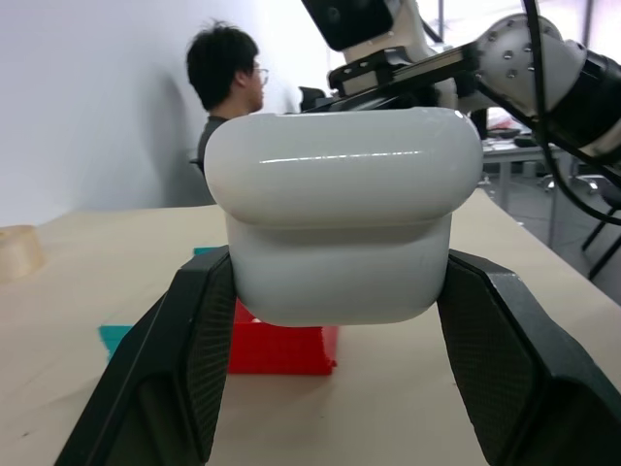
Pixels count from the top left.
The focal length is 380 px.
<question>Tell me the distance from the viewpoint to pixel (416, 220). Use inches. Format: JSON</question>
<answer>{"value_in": 3.1}</answer>
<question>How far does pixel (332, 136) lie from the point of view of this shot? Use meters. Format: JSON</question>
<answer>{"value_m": 0.074}</answer>
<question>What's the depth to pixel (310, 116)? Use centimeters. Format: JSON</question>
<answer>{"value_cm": 8.0}</answer>
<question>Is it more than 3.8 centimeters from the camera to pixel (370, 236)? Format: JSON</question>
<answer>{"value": true}</answer>
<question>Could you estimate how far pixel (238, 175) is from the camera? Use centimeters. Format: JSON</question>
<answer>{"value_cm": 7.4}</answer>
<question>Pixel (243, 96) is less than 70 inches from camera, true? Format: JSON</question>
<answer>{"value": true}</answer>
